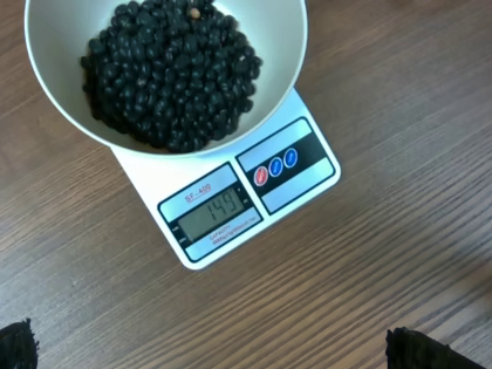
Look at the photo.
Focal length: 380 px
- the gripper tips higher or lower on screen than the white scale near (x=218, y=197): lower
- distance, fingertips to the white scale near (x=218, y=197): 0.214 metres
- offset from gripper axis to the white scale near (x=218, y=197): 0.002 metres to the left, then 0.051 metres down
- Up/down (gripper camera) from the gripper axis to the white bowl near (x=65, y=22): up
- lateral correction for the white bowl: 0.104 metres to the left
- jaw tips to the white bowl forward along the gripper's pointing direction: 0.211 metres
